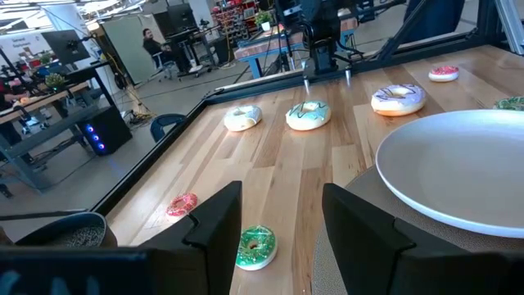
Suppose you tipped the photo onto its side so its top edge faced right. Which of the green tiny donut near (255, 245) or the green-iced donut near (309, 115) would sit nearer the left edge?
the green tiny donut

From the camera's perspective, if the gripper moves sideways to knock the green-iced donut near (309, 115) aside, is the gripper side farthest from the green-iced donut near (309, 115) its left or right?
left

